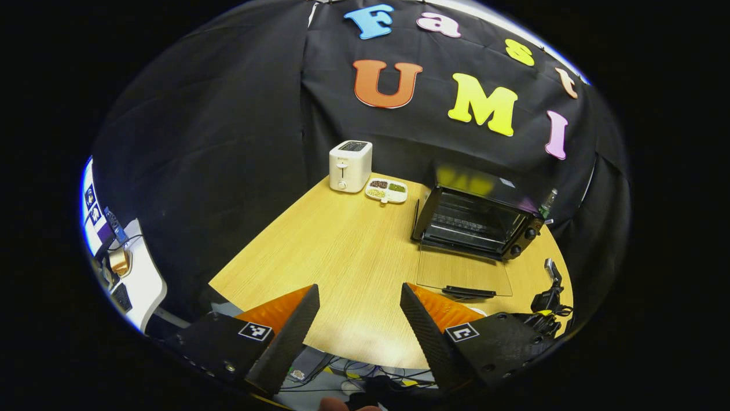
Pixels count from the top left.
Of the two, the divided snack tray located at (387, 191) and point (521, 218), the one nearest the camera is point (521, 218).
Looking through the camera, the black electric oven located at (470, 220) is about 462 mm away.
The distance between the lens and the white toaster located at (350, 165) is 554 mm.
